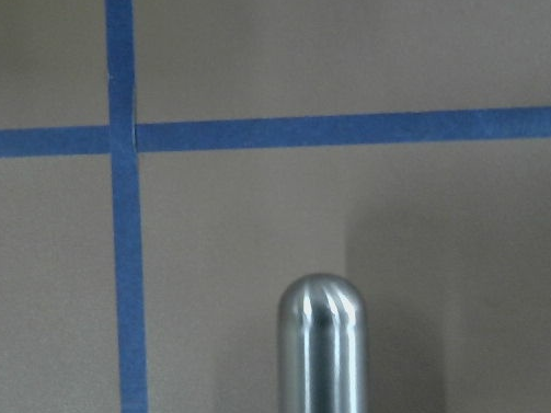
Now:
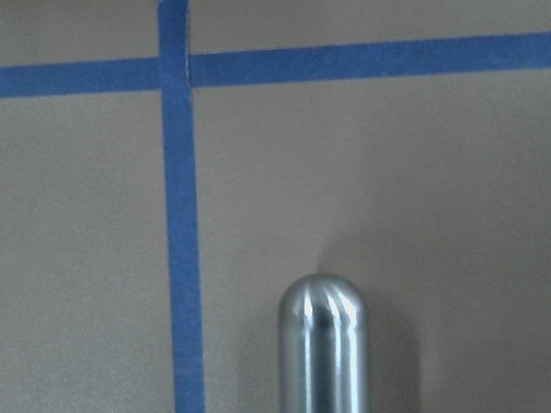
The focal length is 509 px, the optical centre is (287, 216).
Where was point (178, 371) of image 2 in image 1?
[124, 406]
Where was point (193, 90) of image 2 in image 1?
[138, 154]
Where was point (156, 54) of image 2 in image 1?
[106, 122]
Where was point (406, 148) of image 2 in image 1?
[325, 207]
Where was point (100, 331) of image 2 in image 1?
[54, 369]
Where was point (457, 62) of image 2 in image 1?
[366, 134]
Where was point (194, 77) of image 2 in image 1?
[139, 143]
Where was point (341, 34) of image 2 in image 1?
[267, 108]
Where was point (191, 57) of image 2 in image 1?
[137, 126]
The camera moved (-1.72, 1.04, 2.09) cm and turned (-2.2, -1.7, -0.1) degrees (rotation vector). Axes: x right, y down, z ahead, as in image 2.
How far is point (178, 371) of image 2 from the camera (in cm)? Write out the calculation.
In image 1: (124, 406)
Lens distortion: small
Without the rotation = (124, 406) rotated by (2.2, 1.7, 0.1) degrees = (142, 382)
Shift in x = 142 - 178 = -36 px
Pixels from centre = 142 - 287 = -145 px
Depth = (focal length · move right - pixels from centre · move ahead) / shift = (509 · (-1.72) - (-145) · 2.09) / (-36) = (-875.48 - (-303.05)) / (-36) = -572.43 / (-36) = 15.9 cm
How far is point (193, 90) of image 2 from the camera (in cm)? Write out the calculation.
In image 1: (138, 154)
Lens distortion: small
Without the rotation = (138, 154) rotated by (2.2, 1.7, 0.1) degrees = (154, 134)
Shift in y = 134 - 90 = 44 px
Pixels from centre = 134 - 216 = -82 px
Depth = (focal length · move down - pixels from centre · move ahead) / shift = (509 · 1.04 - (-82) · 2.09) / 44 = (529.36 - (-171.38)) / 44 = 700.74 / 44 = 15.9 cm
